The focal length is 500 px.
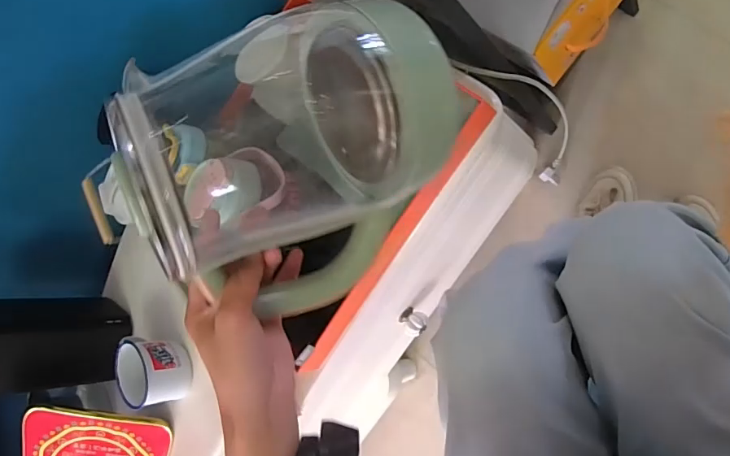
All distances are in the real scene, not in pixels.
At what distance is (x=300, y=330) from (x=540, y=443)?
12.41 inches

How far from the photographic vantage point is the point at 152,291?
607mm

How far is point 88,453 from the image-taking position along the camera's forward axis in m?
0.50

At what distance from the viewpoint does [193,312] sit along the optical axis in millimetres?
331

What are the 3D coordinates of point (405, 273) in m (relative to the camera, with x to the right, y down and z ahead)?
(0.049, 0.055, 0.604)

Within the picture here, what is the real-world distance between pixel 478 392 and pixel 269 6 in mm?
578

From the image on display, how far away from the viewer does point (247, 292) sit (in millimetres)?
321

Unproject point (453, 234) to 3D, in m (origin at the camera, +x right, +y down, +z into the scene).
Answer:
(0.113, 0.008, 0.639)

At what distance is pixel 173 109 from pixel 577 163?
62.8cm

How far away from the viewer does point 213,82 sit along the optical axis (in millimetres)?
619

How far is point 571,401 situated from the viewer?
12.28 inches

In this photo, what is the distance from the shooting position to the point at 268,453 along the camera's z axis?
30.3cm

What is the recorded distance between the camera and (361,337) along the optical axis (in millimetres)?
630

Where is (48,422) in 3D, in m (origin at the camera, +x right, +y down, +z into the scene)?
(-0.380, 0.206, 0.465)

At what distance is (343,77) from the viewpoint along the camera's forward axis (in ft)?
1.10
